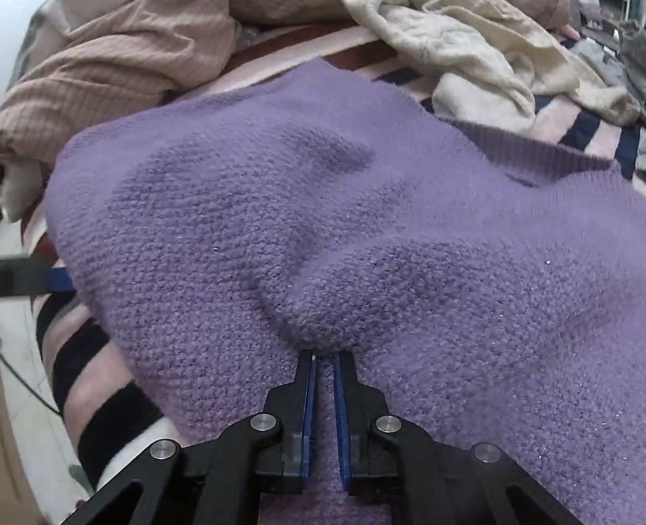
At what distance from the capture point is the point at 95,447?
13.7 centimetres

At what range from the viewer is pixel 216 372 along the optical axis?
0.10m

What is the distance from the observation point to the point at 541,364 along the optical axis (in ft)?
0.29

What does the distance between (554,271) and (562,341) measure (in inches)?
1.05

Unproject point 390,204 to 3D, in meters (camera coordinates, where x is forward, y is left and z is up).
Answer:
(0.143, -0.031, 0.026)

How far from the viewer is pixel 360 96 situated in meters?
0.21

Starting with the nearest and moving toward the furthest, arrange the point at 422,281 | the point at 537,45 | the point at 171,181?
the point at 422,281 < the point at 171,181 < the point at 537,45

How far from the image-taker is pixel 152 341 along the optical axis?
108mm

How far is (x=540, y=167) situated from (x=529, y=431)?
159 mm

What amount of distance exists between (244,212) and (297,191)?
2.6 cm

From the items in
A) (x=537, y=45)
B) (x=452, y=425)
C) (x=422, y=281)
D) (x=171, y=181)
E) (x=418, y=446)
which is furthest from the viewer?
(x=537, y=45)

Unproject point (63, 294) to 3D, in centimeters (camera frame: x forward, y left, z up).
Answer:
(20.3, 21.6, -2.3)

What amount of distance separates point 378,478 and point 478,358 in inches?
2.18

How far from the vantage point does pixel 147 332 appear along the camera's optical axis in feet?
0.36

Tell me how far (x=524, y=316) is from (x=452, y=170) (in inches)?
3.75

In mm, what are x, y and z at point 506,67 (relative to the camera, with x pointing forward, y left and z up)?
(237, -181, 197)

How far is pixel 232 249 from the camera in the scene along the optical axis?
4.79 inches

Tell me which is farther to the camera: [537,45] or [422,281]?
[537,45]

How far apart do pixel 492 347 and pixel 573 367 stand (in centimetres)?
3.6

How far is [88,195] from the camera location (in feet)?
0.45

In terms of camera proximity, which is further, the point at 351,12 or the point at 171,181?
the point at 351,12

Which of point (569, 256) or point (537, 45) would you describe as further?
point (537, 45)

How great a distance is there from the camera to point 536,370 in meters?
0.09
